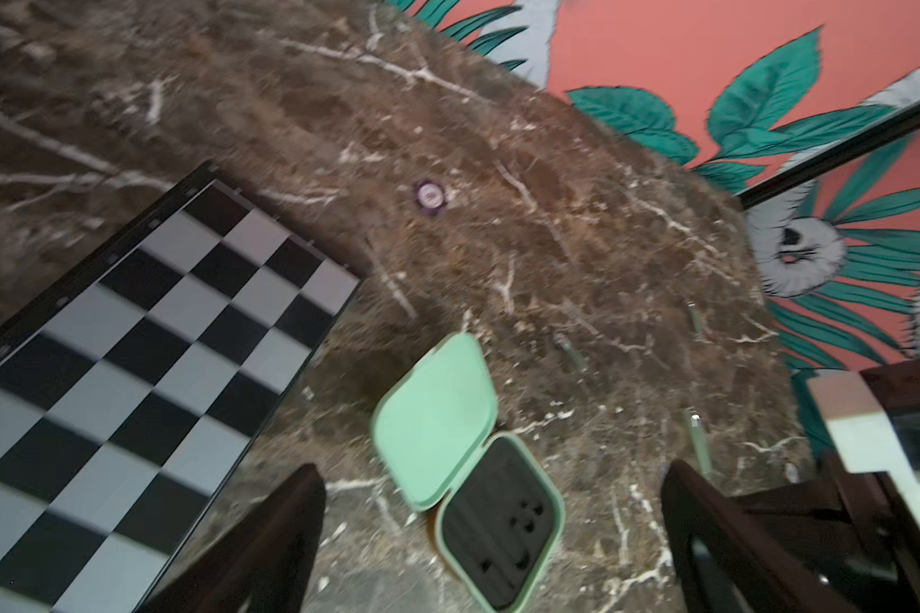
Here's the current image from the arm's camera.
If a crop box centered on the marble were slid until it was centered on the lid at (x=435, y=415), would it slide right or left?
Right
Does moving the marble to the image centre require decreasing its x-coordinate?
No
The checkered board at (x=132, y=381) gets reached by a sideways scan starting at the image centre if the scan goes which way, right or left?
Left
To approach the lid from its side facing toward the gripper, should you come in from the right or left, in the camera's view?
Right
